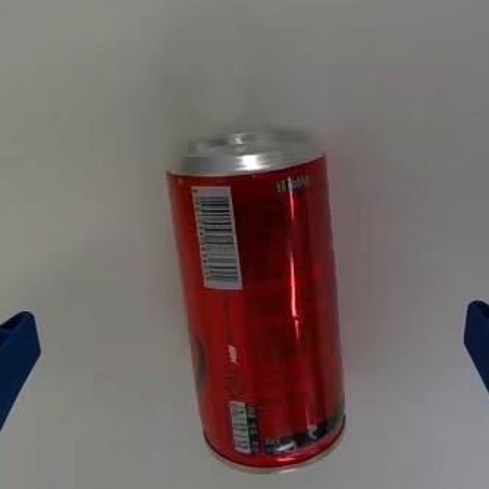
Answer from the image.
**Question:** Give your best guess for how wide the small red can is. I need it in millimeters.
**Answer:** 50 millimeters.

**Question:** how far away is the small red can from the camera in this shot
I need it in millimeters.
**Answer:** 175 millimeters.

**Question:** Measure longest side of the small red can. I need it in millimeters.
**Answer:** 114 millimeters.

